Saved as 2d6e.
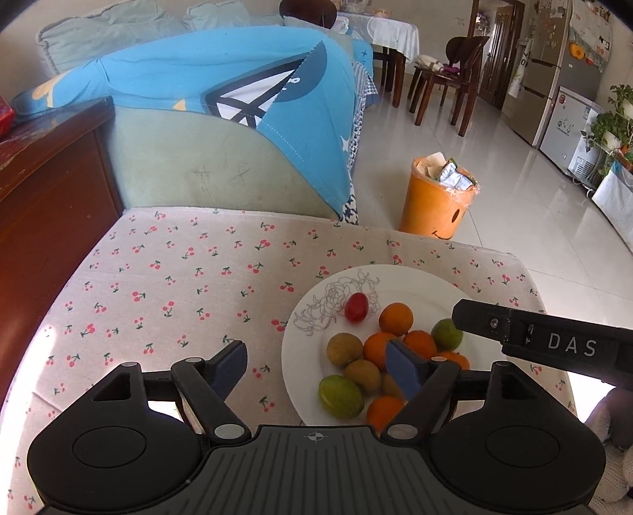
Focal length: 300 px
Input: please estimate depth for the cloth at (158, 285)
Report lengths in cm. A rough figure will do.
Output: 28 centimeters
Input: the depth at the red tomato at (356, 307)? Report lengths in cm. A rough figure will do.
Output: 26 centimeters
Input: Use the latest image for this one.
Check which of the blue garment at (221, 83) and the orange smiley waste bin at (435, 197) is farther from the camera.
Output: the orange smiley waste bin
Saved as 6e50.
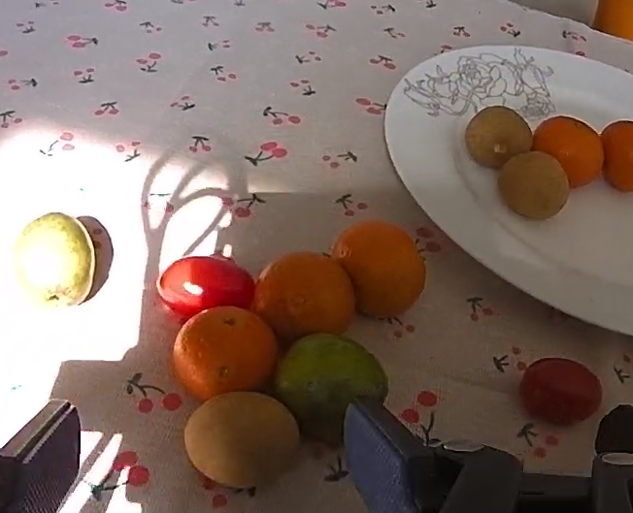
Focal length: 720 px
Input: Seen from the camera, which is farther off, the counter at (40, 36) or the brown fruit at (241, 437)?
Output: the counter
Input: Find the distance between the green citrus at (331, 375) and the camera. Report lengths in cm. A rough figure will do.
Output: 20 centimeters
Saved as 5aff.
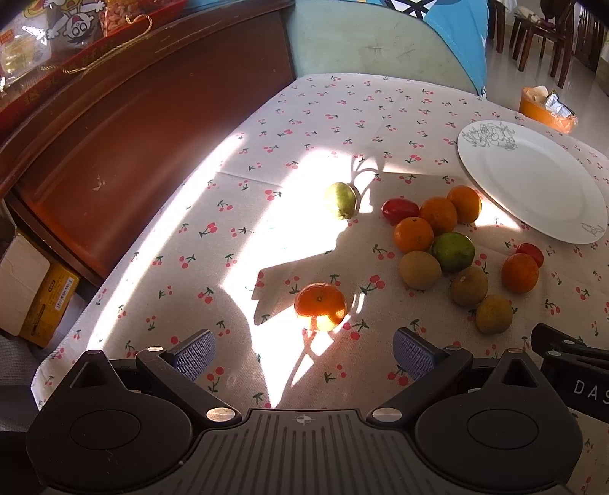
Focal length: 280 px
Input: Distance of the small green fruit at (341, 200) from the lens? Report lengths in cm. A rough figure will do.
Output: 22 centimeters
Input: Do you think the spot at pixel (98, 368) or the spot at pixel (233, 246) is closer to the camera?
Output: the spot at pixel (98, 368)
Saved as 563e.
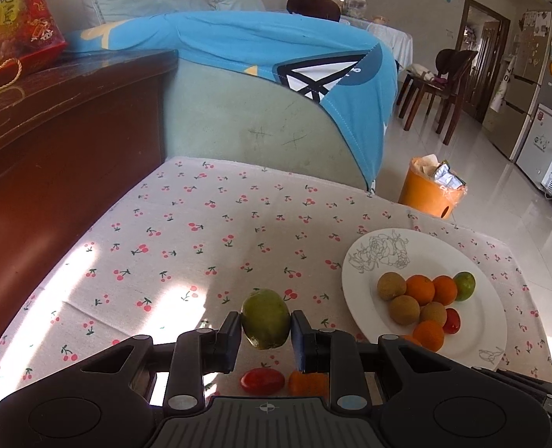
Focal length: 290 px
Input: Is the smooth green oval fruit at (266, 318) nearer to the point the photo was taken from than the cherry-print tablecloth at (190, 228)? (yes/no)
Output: yes
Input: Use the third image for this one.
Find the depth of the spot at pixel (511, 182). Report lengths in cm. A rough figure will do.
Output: 23 centimeters
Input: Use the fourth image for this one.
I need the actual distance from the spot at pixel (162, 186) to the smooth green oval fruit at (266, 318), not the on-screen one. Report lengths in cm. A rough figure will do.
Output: 29 centimeters
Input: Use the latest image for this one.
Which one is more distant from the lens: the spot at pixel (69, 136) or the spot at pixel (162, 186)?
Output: the spot at pixel (162, 186)
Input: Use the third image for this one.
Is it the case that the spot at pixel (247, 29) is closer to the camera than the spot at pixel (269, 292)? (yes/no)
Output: no
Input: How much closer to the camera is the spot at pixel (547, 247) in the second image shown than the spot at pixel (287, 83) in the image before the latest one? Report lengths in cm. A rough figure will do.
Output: 14 centimeters
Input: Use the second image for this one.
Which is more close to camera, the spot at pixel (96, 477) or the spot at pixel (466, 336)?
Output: the spot at pixel (96, 477)
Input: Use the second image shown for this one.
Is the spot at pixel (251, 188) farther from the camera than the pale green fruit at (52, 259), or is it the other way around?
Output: the spot at pixel (251, 188)
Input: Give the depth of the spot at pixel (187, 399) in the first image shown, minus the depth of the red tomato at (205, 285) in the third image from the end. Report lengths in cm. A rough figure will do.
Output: -15 centimeters
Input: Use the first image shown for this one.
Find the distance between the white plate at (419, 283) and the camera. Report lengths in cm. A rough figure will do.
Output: 30 centimeters
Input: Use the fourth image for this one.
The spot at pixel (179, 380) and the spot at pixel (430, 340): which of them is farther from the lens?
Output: the spot at pixel (430, 340)
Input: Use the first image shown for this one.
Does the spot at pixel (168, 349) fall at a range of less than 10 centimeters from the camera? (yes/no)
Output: no
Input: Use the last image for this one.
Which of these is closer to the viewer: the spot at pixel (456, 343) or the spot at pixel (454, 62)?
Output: the spot at pixel (456, 343)
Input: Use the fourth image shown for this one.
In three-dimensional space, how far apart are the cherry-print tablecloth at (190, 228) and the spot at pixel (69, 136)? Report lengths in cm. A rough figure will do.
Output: 17 centimeters
